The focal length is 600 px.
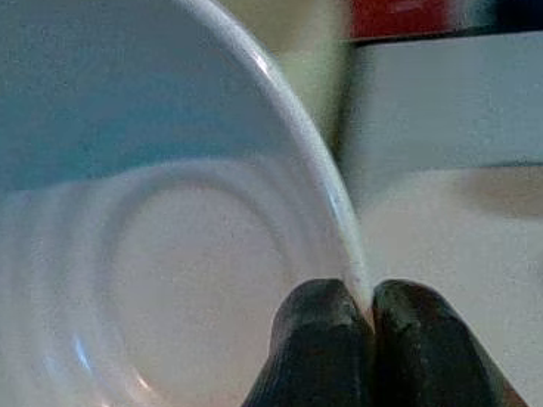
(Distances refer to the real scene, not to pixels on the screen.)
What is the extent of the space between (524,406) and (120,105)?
0.116 meters

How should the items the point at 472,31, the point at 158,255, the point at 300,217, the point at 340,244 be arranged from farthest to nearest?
the point at 472,31 → the point at 158,255 → the point at 300,217 → the point at 340,244

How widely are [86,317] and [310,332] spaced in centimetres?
12.0

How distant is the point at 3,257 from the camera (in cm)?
17.7

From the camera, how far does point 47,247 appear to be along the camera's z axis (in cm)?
17.7

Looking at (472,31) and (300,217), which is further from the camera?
(472,31)

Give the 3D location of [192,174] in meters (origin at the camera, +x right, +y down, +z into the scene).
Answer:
(-0.019, -0.007, 0.152)

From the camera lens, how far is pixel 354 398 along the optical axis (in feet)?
0.209

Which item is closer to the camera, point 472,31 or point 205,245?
point 205,245

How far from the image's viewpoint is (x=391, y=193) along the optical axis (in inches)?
17.27

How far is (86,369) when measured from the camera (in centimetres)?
17.8

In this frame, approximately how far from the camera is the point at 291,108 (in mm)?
93

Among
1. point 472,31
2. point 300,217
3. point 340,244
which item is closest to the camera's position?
point 340,244

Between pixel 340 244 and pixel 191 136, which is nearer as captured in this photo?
pixel 340 244

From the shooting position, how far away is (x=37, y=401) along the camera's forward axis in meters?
0.176

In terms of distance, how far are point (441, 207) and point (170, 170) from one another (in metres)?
0.293

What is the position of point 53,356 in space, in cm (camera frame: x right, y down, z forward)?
(-6.4, 4.5, 17.9)

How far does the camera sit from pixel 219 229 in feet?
0.489

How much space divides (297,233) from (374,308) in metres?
0.042

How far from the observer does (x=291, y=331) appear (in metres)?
0.077

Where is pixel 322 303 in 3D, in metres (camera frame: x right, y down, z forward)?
(0.007, 0.014, 0.083)

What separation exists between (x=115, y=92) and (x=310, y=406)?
104 millimetres

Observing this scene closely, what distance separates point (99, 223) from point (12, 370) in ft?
0.170
